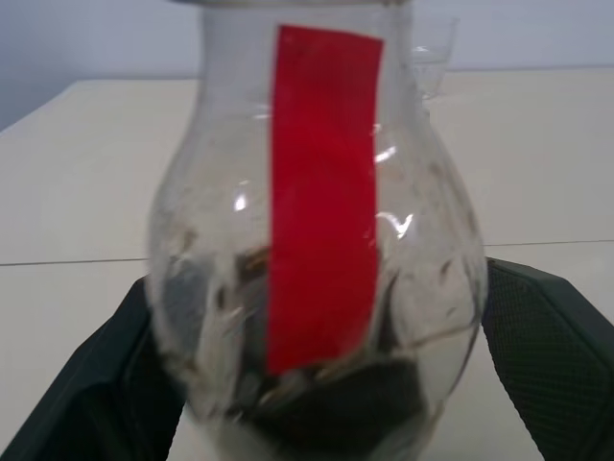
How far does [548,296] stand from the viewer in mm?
69

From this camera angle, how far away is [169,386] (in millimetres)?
72

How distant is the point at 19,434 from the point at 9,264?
0.258 m

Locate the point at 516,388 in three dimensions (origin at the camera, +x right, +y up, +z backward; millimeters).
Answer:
(42, -32, -76)

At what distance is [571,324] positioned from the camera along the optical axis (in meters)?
0.063

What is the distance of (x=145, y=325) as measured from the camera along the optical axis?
0.067 metres

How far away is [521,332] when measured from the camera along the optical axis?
7.5cm

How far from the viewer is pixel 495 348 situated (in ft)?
0.275

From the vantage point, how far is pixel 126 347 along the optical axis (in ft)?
0.204

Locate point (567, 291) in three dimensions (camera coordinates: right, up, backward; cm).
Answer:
(4.9, -1.1, -7.0)

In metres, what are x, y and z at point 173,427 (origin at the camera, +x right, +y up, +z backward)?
(-0.027, -0.039, -0.074)

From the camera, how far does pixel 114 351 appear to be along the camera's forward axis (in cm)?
6.2

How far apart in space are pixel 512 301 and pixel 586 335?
1.8cm

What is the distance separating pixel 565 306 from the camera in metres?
0.066

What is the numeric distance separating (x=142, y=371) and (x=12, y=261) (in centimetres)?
26.2

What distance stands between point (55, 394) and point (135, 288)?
0.024m
